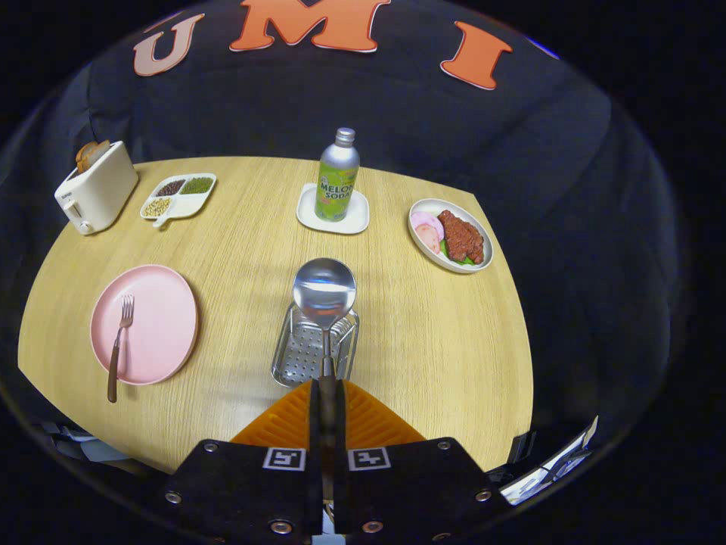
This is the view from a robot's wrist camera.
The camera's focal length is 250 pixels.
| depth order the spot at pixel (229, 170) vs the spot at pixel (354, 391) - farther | spot at pixel (229, 170) |
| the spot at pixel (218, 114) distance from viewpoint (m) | 0.48 |
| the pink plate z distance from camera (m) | 0.27 |
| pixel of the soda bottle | (338, 175) |
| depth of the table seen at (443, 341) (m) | 0.36 |
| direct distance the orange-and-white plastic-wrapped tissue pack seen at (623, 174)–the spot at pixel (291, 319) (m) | Can't see any orange-and-white plastic-wrapped tissue pack. |
